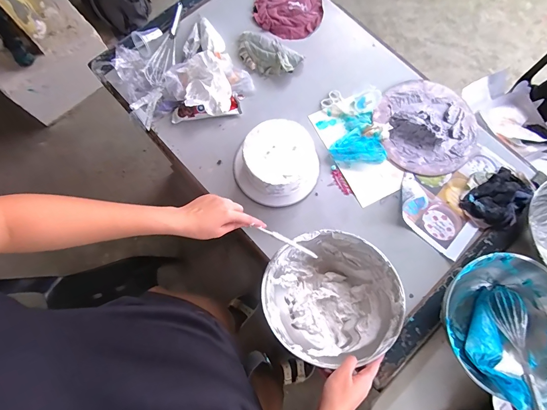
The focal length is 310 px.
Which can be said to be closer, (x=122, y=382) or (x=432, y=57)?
(x=122, y=382)

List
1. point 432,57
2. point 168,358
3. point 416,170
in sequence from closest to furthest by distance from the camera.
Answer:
1. point 168,358
2. point 416,170
3. point 432,57

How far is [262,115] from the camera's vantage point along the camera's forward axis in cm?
74.6

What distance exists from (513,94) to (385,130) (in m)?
0.75

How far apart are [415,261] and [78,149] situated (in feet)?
5.15

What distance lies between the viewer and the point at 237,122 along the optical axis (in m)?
0.74

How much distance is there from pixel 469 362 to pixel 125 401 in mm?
604

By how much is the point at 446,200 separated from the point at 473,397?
1.253 ft

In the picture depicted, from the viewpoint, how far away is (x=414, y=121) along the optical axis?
70.2 centimetres

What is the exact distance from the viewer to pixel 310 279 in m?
0.64

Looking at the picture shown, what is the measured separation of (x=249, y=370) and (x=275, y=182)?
1.106ft

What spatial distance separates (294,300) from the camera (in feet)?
2.00

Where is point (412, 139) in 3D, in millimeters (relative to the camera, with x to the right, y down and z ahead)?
(322, -151, 722)

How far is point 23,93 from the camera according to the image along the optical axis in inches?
54.14

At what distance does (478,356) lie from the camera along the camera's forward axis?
0.56 metres

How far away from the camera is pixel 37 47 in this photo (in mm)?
1407

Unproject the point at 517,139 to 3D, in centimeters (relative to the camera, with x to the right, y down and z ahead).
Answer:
(82.3, -22.2, 104.9)

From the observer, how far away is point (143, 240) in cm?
142.3

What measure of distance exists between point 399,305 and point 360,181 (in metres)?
0.28

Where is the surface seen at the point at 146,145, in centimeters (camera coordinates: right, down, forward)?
(-59.2, -28.0, 144.7)

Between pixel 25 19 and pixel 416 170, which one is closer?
pixel 416 170

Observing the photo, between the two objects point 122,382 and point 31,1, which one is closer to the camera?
point 122,382

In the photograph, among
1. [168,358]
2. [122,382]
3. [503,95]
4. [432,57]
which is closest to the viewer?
[122,382]
